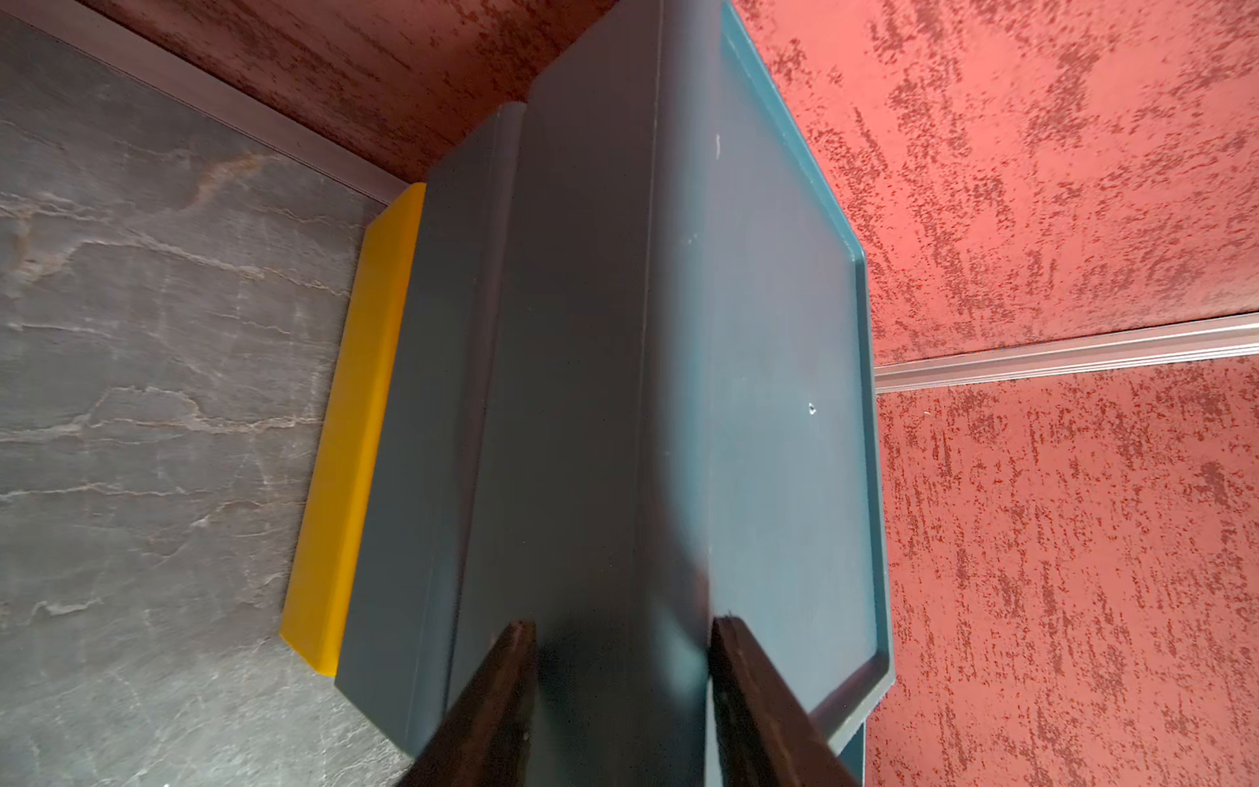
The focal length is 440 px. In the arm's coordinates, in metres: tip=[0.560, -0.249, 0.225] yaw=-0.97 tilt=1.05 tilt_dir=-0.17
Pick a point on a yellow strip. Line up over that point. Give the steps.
Yellow strip: at (312, 627)
Where the gripper would land: (624, 640)
Offset right in the image ≈ -0.013 m
Offset up in the image ≈ -0.020 m (measured in the arm's xy plane; from this camera angle, the point appears above the landing spot)
Image right, in the arm's axes = (cos(yaw), sin(yaw)) = (cos(-0.97), sin(-0.97)) = (0.565, -0.825)
Image up, in the arm's axes = (-sin(yaw), cos(yaw)) = (0.825, 0.565)
Move = offset right × image right + offset up × image up = -0.013 × (0.565, -0.825) + (-0.020) × (0.825, 0.565) = (-0.024, -0.001) m
New position = tip + move = (0.560, -0.249) + (-0.024, -0.001) = (0.536, -0.250) m
Distance to move = √((-0.024)² + (-0.001)²) = 0.024 m
Lined up to begin with (within 0.02 m)? 0.024 ≥ 0.02, so no
